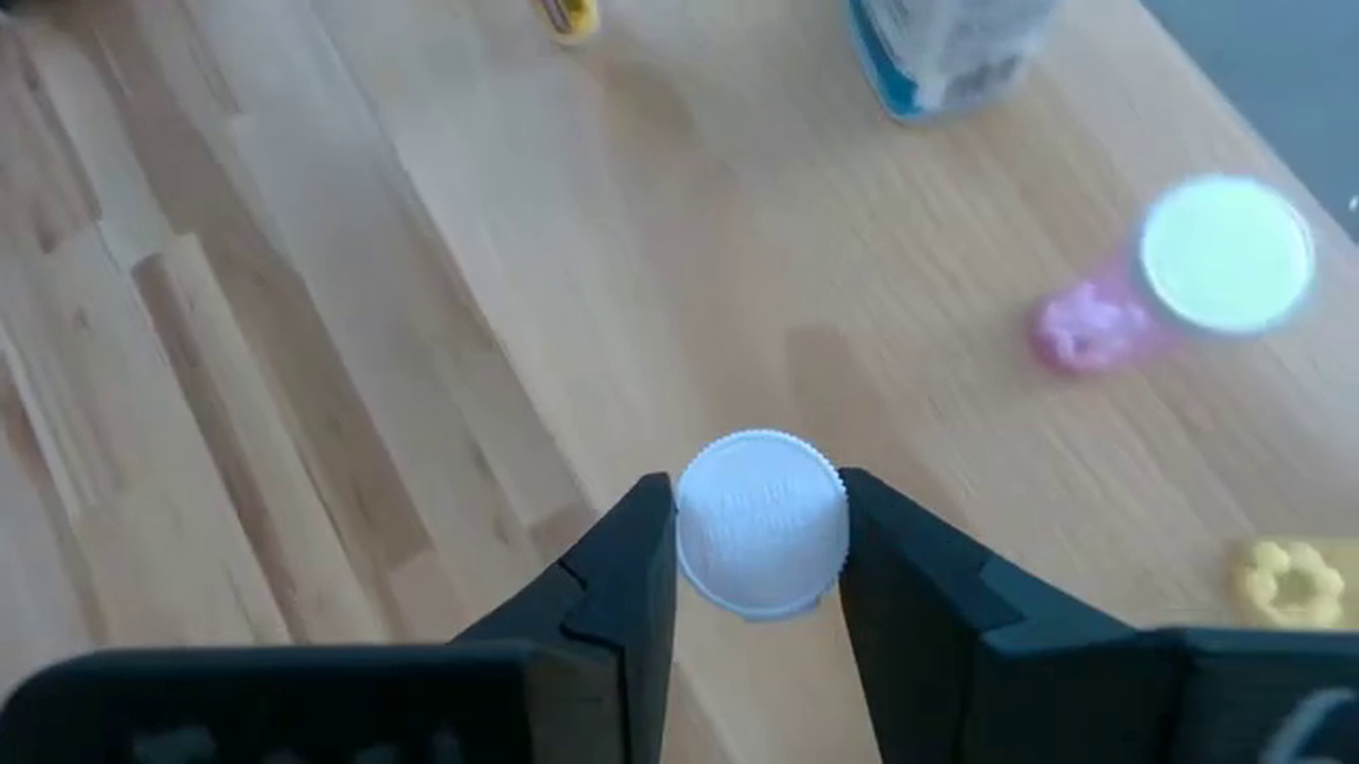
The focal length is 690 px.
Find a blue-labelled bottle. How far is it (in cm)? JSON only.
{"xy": [950, 49], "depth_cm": 15.4}
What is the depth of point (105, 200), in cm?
39.8
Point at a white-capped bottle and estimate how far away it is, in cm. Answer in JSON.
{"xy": [759, 521], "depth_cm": 9.7}
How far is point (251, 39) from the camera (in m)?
0.40
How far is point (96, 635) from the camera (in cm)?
35.7
